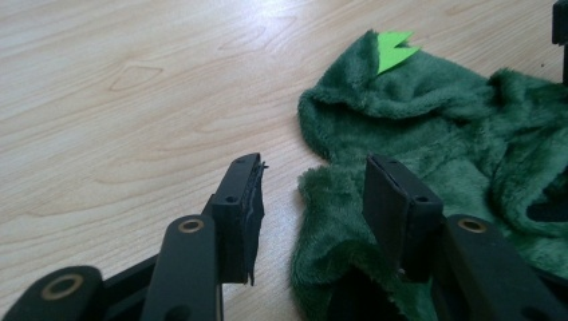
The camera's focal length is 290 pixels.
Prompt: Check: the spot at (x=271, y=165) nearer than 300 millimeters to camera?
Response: yes

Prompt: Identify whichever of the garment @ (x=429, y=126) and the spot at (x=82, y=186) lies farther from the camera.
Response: the garment @ (x=429, y=126)

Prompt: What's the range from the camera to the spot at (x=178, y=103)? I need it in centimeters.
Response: 16.4 centimeters

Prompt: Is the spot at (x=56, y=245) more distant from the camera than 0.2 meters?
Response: no

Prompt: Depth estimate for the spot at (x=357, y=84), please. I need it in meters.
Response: 0.154 meters

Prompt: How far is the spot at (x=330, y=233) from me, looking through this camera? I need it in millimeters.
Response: 122 millimeters

